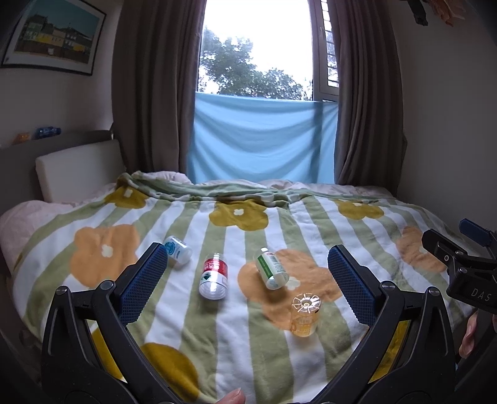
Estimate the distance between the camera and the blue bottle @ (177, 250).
Approx. 0.499 metres
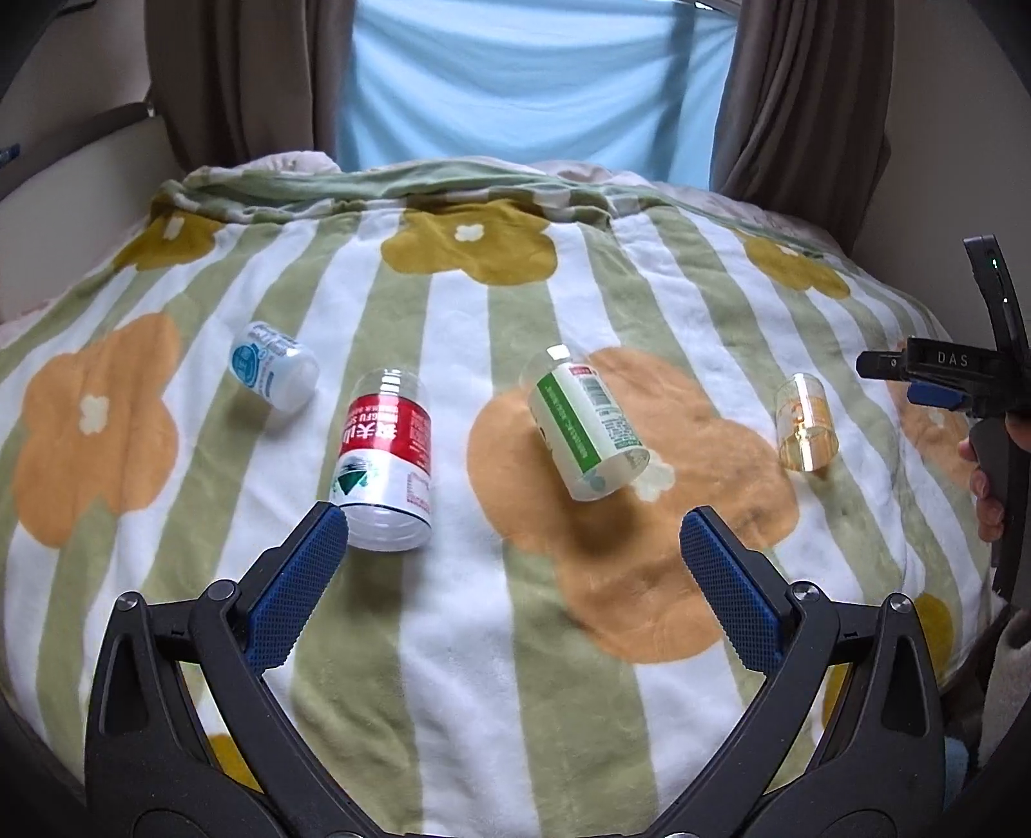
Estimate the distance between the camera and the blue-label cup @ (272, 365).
Approx. 0.288 metres
